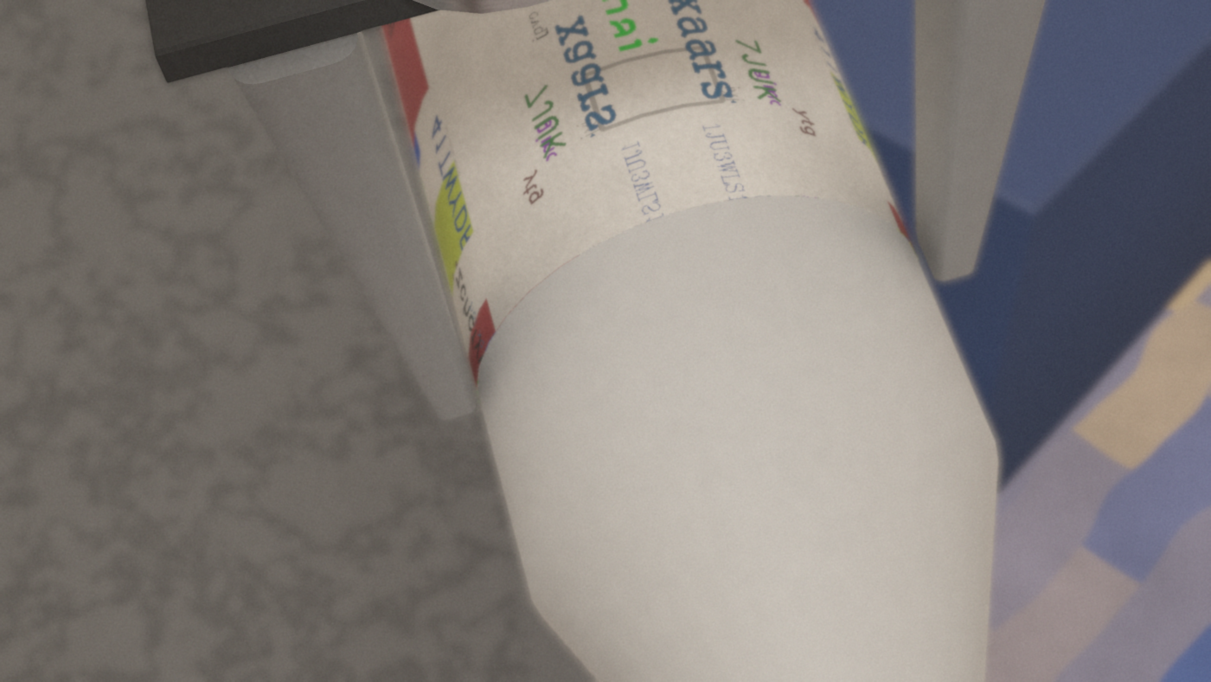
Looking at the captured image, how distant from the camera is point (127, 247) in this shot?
2.04 m

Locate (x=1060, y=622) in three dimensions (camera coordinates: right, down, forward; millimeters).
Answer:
(154, 95, 700)

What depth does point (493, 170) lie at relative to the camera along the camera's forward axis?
0.33 metres

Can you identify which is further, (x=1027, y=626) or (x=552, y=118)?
(x=1027, y=626)

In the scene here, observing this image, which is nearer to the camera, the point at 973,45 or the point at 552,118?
the point at 973,45

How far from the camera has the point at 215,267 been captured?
2020 millimetres

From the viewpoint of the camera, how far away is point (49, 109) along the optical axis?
7.132 ft

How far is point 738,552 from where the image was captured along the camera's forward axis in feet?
0.94

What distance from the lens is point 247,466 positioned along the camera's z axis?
6.073 ft

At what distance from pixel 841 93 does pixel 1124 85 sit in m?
0.91

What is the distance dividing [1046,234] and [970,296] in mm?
63

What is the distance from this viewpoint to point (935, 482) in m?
0.30

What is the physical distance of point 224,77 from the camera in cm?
221.3

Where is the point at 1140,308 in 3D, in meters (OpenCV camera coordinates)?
(0.372, -0.023, 1.436)

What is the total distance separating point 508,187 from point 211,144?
6.116 ft

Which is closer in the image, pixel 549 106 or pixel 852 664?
pixel 852 664

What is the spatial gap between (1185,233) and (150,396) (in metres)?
0.96

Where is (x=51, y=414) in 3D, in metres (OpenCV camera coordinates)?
(-0.506, 0.067, 1.889)

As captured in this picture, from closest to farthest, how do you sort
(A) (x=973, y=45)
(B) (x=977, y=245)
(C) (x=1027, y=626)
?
(A) (x=973, y=45) → (B) (x=977, y=245) → (C) (x=1027, y=626)

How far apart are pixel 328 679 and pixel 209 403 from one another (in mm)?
328

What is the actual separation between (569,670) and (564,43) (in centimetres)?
141.5

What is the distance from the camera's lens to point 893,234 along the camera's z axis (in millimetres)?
324

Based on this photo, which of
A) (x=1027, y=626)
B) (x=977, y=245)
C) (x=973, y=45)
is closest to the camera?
(x=973, y=45)
